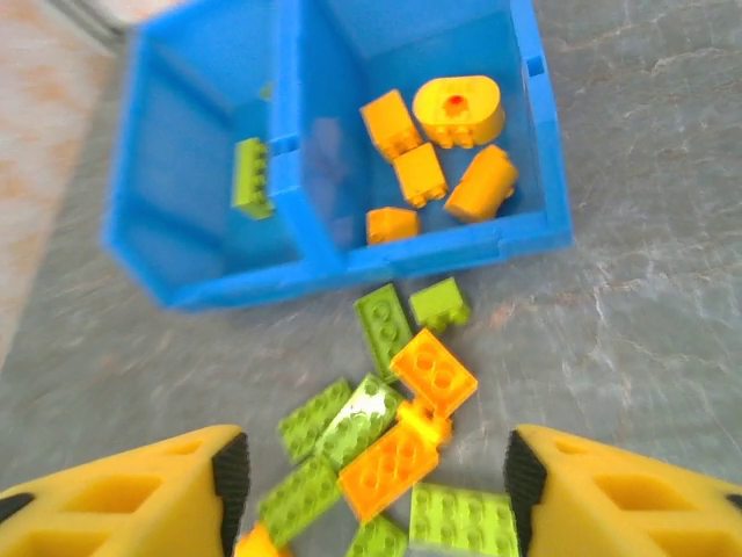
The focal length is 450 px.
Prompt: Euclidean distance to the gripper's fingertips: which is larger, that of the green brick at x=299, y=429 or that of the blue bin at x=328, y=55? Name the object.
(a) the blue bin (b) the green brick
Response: a

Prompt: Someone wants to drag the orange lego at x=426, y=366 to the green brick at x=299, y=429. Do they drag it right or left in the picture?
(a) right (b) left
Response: b

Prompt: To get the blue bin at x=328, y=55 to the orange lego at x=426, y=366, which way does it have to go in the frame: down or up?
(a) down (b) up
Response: a

